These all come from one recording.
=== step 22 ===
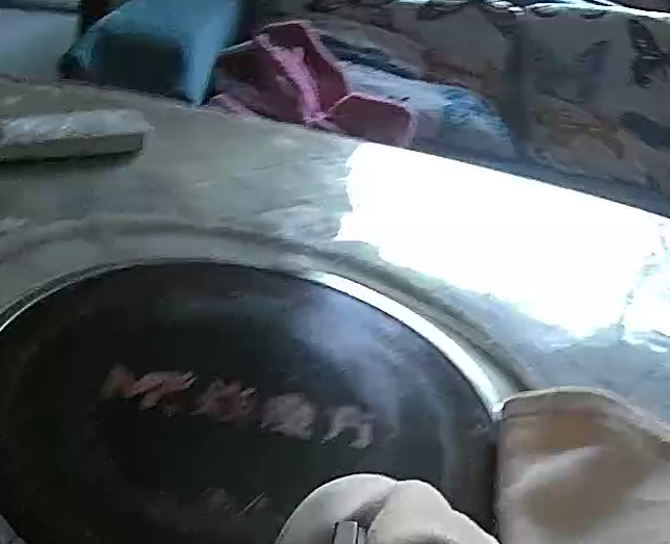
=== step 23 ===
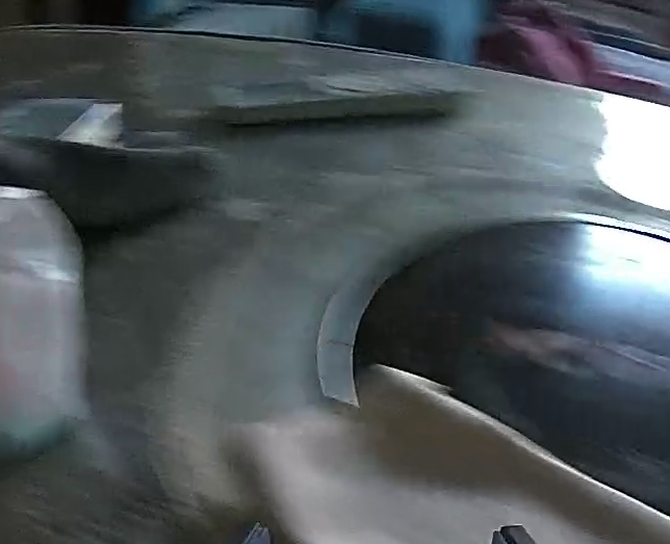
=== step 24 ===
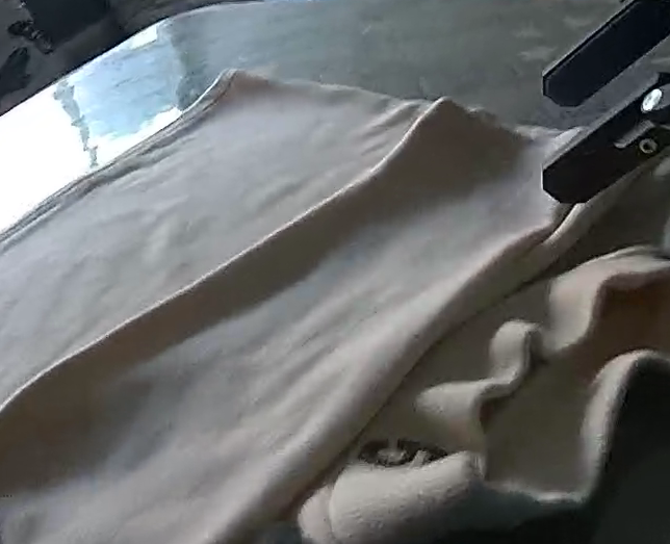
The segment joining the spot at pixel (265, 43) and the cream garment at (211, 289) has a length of 15.3 inches.
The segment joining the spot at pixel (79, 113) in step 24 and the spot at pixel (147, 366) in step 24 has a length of 16.3 inches.
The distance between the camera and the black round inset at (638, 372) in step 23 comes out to 10.9 inches.
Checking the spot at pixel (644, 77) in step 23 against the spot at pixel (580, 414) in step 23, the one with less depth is the spot at pixel (580, 414) in step 23.
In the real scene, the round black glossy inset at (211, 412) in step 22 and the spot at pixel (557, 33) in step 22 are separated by 67.9 inches, point to point.
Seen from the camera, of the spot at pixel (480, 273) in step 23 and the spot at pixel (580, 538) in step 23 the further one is the spot at pixel (480, 273) in step 23.
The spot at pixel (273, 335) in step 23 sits 11.3 inches from the camera.
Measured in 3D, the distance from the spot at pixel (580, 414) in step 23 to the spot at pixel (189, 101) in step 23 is 13.3 inches.
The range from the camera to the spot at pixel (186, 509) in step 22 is 10.6 inches.
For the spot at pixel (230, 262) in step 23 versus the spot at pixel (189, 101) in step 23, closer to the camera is the spot at pixel (230, 262) in step 23.
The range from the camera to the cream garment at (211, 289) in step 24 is 10.3 inches.
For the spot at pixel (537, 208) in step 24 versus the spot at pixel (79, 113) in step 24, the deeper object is the spot at pixel (79, 113) in step 24.
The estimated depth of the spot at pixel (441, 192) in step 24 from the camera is 11.1 inches.
